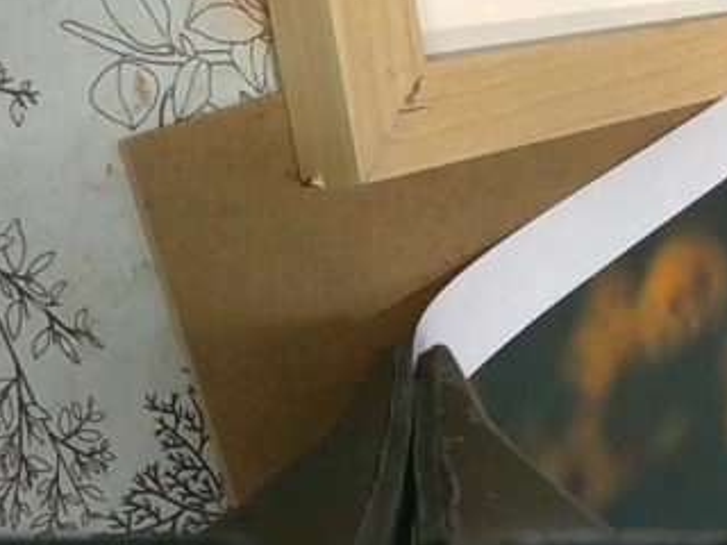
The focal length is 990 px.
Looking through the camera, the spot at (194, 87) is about 14 centimetres away.
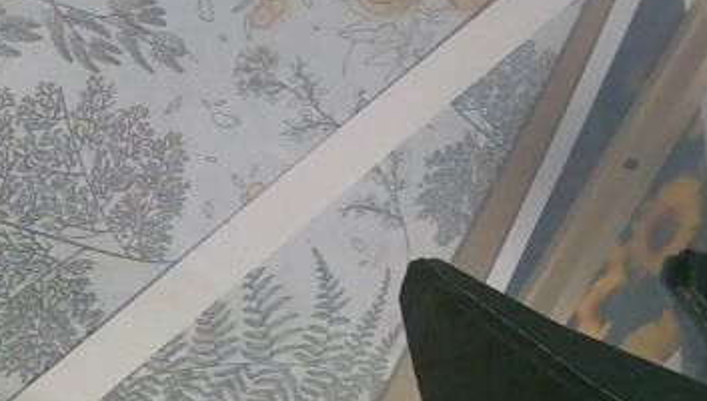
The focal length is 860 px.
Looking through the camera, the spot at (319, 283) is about 34 centimetres away.
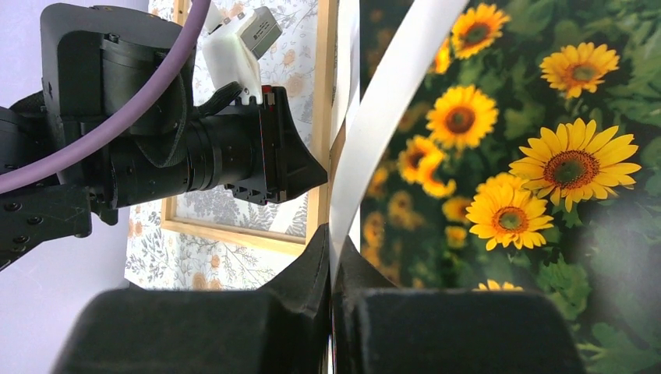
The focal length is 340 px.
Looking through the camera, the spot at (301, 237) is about 39 centimetres away.
